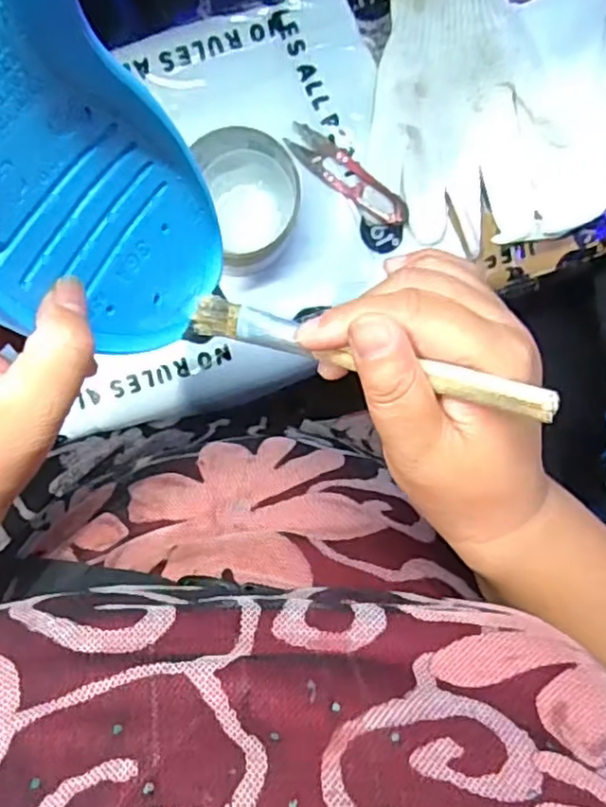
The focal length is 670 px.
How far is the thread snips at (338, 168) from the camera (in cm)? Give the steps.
Opposite edges: (294, 131), (407, 222)
Actual size across the view ≈ 10.4 cm
Apparent size = √((407 - 294)² + (222 - 131)²) = 145 px
Depth = focal length × actual size / apparent size = 670 × 10.4 / 145 = 48.1 cm
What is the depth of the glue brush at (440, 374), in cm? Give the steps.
Opposite edges: (195, 312), (559, 404)
Actual size across the view ≈ 14.5 cm
Apparent size = √((559 - 195)² + (404 - 312)²) = 375 px
Depth = focal length × actual size / apparent size = 670 × 14.5 / 375 = 25.9 cm
